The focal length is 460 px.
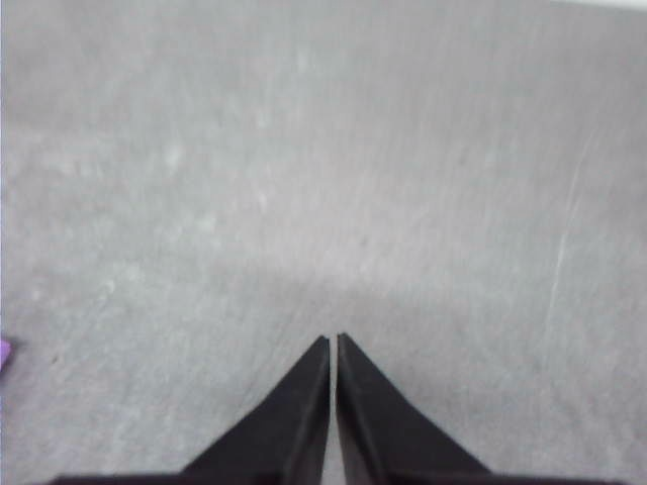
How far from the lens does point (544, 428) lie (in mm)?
279

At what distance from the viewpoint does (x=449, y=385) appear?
0.294 metres

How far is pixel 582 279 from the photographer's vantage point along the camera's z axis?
0.338 metres

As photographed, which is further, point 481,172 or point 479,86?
point 479,86

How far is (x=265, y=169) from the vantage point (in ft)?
1.308

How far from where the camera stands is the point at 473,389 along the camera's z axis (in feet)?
0.959

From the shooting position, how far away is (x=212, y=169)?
0.398m

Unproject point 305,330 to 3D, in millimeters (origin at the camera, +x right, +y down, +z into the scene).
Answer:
(-18, 62, 314)

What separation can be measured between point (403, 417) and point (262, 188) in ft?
1.056

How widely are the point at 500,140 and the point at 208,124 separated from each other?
0.887 feet

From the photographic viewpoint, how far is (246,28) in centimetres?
51.7

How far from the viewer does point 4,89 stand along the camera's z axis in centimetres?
45.6

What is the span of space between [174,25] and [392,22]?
0.810ft

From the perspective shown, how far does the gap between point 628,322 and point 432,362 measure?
14.2 cm

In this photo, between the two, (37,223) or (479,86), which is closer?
(37,223)

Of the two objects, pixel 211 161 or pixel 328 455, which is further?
pixel 211 161

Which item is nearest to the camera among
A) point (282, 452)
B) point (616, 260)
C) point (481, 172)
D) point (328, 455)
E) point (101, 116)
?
point (282, 452)

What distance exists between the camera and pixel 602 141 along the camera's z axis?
418mm

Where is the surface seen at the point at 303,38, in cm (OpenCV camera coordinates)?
(-3.1, -22.3, 50.6)

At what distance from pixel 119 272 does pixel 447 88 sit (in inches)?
13.62

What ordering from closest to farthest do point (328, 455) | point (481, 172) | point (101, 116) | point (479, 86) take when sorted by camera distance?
point (328, 455) → point (481, 172) → point (101, 116) → point (479, 86)

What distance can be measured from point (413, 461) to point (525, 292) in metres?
0.292

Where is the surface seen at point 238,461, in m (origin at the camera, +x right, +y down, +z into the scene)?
(-0.014, 0.033, 0.069)
